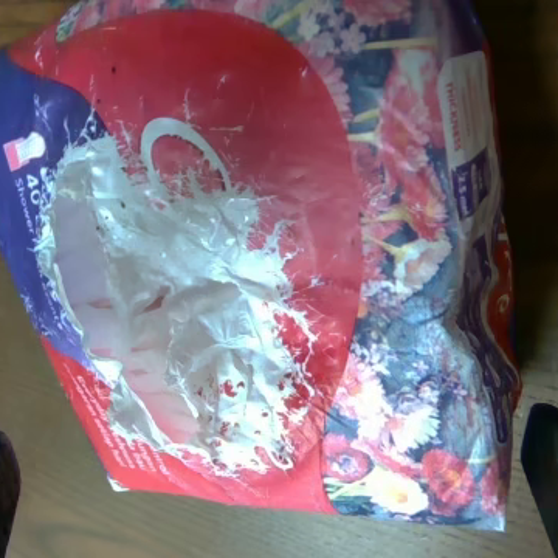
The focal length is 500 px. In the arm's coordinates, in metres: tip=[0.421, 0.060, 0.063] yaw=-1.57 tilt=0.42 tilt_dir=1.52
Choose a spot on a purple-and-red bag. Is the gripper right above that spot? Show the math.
Purple-and-red bag: pixel (230, 152)
Where the gripper would land: (282, 415)
Gap right in the image ≈ -0.011 m
Gap up in the image ≈ 0.054 m
Image right, in the arm's axes = (cos(yaw), sin(yaw)) = (cos(-1.57), sin(-1.57)) = (0.001, -1.000)
Image up, in the arm's axes = (-sin(yaw), cos(yaw)) = (1.000, 0.001)
Move = gap right × image right + gap up × image up = -0.011 × (0.001, -1.000) + 0.054 × (1.000, 0.001) = (0.054, 0.011) m
Goal = tip + move = (0.421, 0.060) + (0.054, 0.011) = (0.475, 0.071) m
Length of the move = √(0.054² + 0.011²) = 0.055 m
Lined up (within 0.02 m)? 0.055 ≥ 0.02, so no
